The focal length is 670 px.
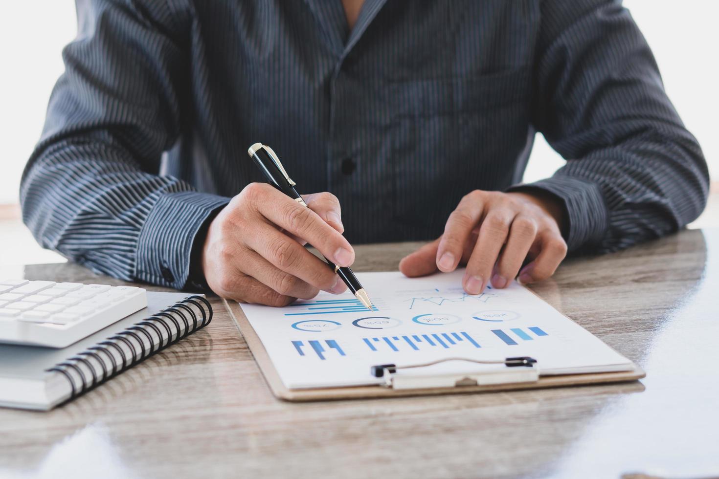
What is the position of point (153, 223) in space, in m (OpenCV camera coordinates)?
(-0.28, -0.02, 0.91)

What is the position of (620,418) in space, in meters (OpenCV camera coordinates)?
(0.19, 0.13, 0.50)

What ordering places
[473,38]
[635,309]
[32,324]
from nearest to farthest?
1. [32,324]
2. [635,309]
3. [473,38]

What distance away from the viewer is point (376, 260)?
3.25ft

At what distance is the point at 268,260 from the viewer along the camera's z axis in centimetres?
74

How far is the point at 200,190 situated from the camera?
1387 millimetres

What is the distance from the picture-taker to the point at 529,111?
1414 mm

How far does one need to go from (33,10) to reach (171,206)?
9.45 feet

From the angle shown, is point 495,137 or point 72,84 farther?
point 495,137

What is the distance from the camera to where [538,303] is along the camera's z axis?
2.51 ft

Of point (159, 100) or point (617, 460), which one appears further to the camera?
point (159, 100)

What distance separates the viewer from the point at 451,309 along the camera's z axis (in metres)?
0.73

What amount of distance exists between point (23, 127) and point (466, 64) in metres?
2.82

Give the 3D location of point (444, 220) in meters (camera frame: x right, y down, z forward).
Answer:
(0.18, -0.04, 1.37)

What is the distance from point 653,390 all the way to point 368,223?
2.72 ft

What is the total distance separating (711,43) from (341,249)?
4.15 meters

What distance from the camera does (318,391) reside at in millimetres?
522

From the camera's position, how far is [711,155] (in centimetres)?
426

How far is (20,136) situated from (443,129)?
281 cm

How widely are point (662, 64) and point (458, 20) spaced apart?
10.4 ft

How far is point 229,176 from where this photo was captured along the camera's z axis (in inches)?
51.8

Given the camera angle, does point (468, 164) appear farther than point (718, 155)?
No

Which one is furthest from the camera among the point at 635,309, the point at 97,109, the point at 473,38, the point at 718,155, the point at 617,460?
the point at 718,155
